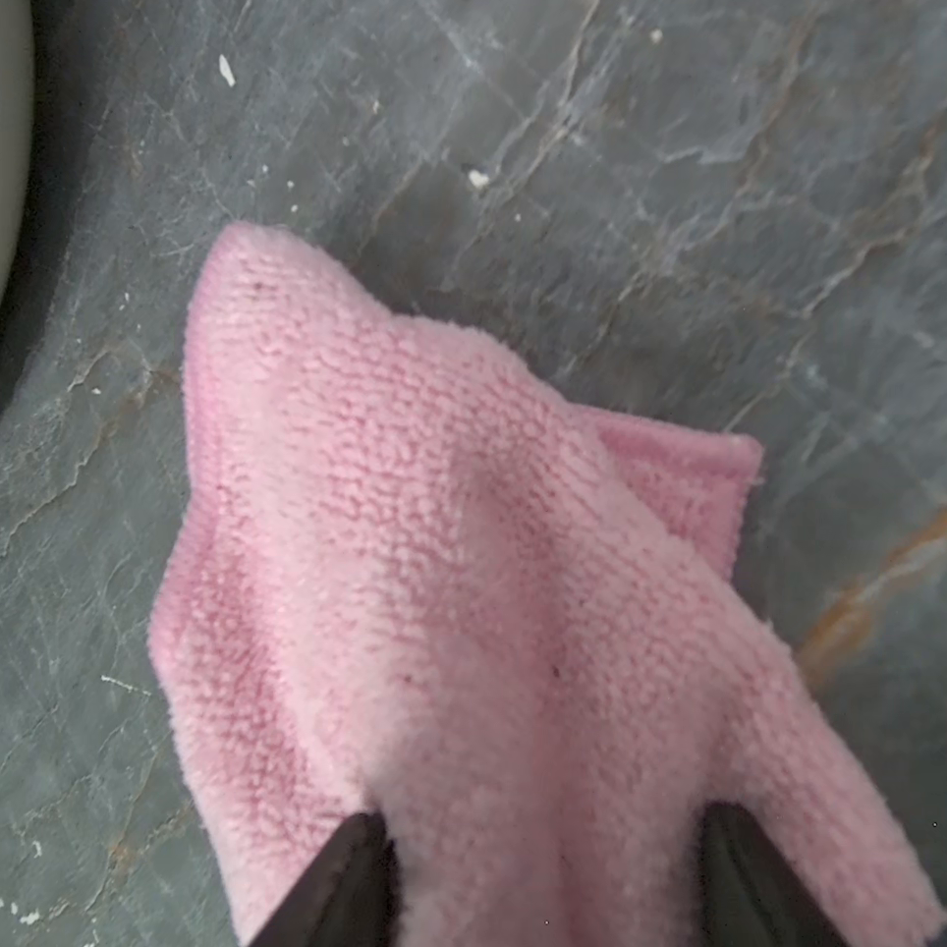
The pink terry cloth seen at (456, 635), relative to the gripper: left side or right side? Tell me briefly. -> Left, I think.
Along the line the hand is pointing, how far ahead of the fingertips does the pink terry cloth lie? Report lengths in centimetres. Tell me briefly. -> 0.6 cm in the pointing direction.
